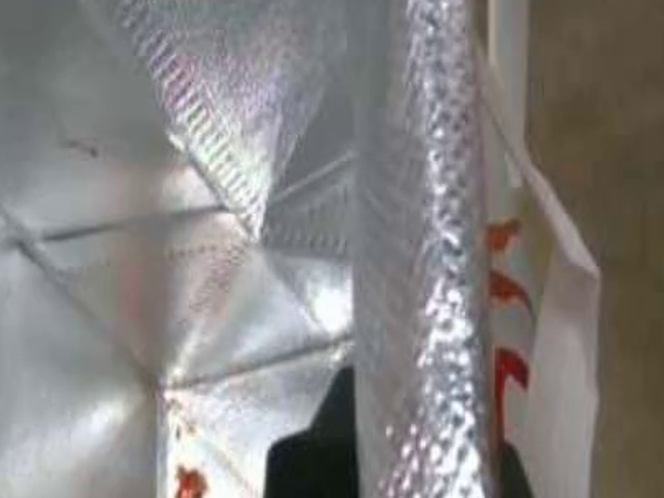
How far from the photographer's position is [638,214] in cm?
113.1

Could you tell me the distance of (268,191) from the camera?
27.9 centimetres

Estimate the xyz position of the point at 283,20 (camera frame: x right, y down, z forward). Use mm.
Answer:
(-14, -48, 234)

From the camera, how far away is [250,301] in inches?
12.56

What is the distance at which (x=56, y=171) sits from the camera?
0.27 m

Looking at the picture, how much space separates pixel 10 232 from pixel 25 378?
41mm

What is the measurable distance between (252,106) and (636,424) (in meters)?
0.81

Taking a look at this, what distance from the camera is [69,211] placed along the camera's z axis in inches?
11.17

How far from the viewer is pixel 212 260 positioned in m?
0.30

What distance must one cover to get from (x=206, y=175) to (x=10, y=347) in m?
0.09

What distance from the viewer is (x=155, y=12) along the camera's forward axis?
232 millimetres

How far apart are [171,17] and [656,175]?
1.06 metres

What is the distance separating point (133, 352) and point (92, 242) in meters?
0.06

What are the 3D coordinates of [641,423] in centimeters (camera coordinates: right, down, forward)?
(36.9, 15.7, 94.7)

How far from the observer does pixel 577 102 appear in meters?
1.29

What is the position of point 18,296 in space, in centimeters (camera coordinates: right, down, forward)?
(-11.6, 1.3, 29.2)

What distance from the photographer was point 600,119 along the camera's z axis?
49.33 inches

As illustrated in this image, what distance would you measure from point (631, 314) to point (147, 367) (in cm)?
83.6
